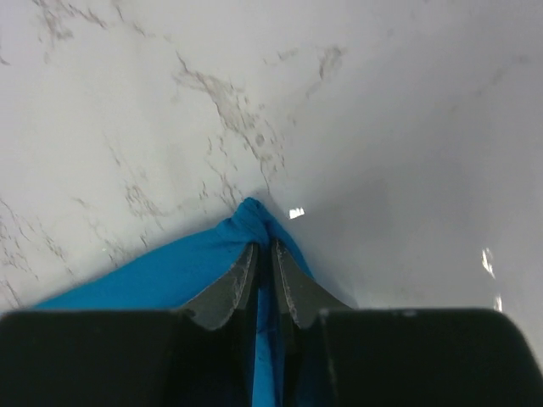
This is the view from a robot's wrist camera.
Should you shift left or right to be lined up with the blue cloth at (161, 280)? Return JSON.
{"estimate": "left"}
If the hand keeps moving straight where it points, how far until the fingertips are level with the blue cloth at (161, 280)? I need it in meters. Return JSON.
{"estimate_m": 0.009}
